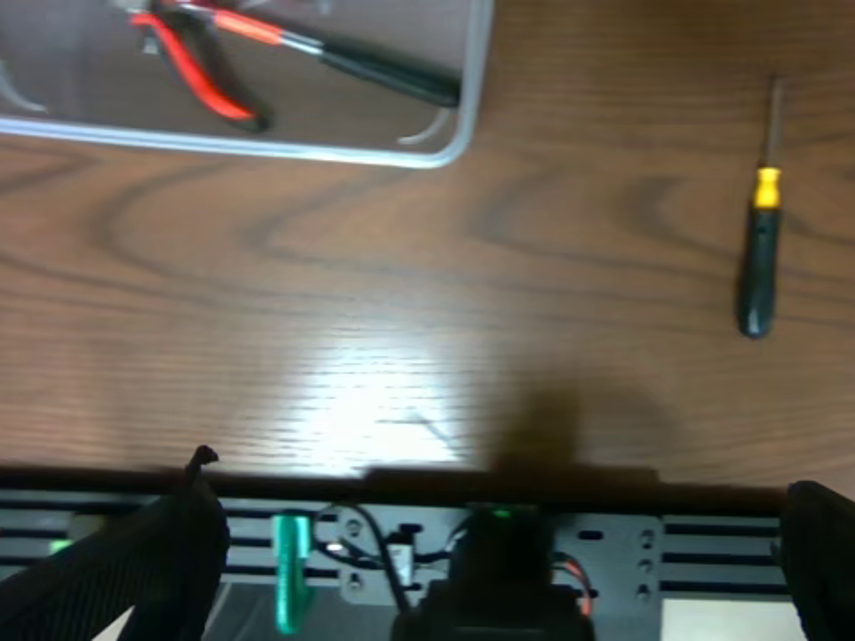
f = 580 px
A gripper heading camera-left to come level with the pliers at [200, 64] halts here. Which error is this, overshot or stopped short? stopped short
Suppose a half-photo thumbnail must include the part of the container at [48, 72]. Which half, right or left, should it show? left
